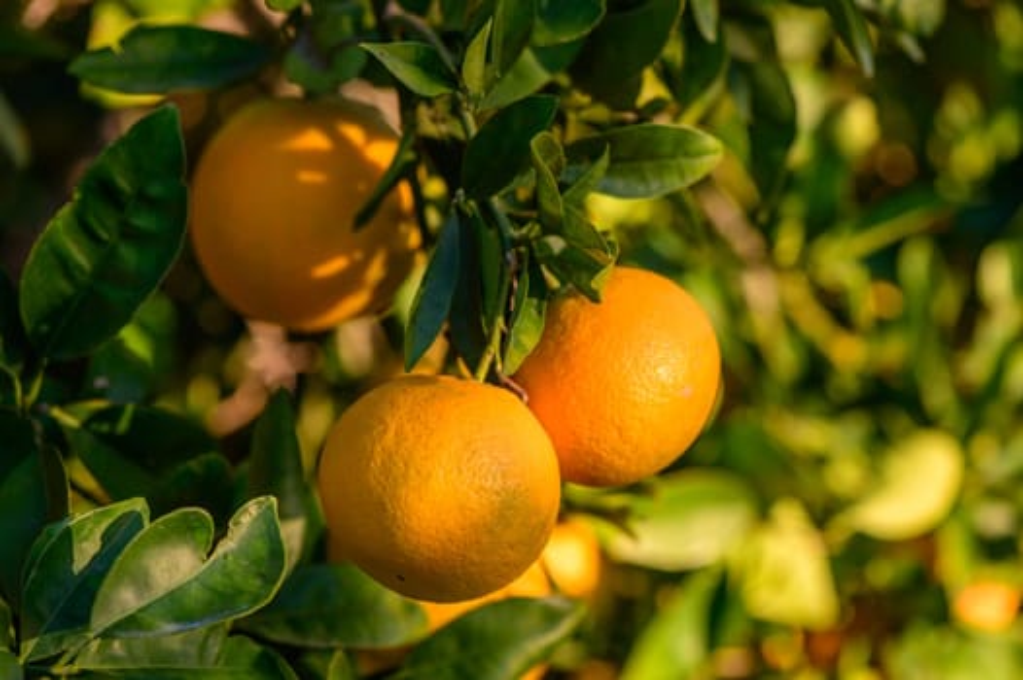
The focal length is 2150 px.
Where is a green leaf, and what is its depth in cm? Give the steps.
Position in the image: (107, 241)
Opposite edges: (43, 354), (177, 117)
Span in the image = sqrt((177 - 43)**2 + (354 - 117)**2) = 272 px
True span ~ 8.9 cm
Depth = focal length * true span / span in the image = 2150 * 8.9 / 272 = 70.3 cm
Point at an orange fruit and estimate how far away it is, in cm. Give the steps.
Position in the image: (438, 486)
Opposite edges: (319, 463), (557, 510)
Span in the image = sqrt((557 - 319)**2 + (510 - 463)**2) = 243 px
True span ~ 7.1 cm
Depth = focal length * true span / span in the image = 2150 * 7.1 / 243 = 62.8 cm
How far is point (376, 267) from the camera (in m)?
0.76
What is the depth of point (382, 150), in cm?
76.2
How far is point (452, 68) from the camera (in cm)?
68.1
